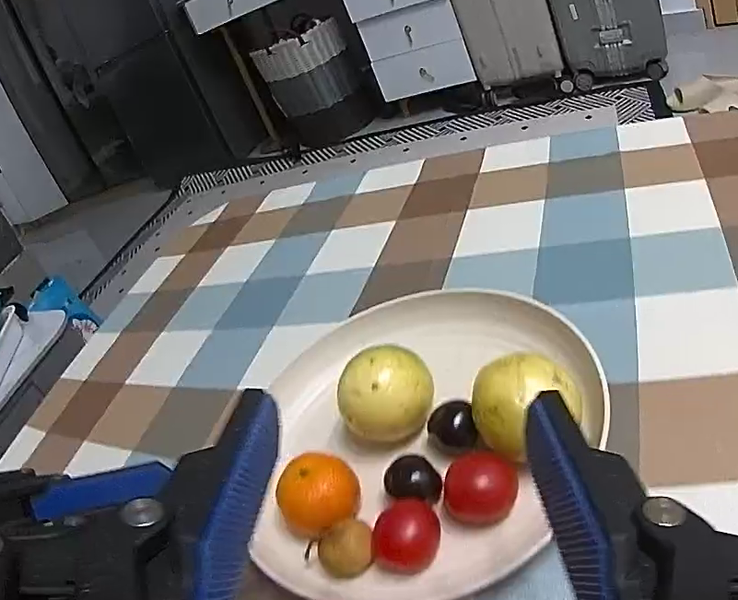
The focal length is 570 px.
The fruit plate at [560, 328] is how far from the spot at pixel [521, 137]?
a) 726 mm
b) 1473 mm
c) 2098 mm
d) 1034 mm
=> b)
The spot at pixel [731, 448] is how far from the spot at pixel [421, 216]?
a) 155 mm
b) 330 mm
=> b)
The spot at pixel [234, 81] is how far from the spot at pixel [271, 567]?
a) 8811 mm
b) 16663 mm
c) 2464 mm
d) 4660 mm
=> c)
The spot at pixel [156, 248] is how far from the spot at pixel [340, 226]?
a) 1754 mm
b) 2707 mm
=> a)
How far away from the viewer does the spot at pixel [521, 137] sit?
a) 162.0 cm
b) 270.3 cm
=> a)
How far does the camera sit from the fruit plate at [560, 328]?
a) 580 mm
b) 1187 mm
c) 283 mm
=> c)
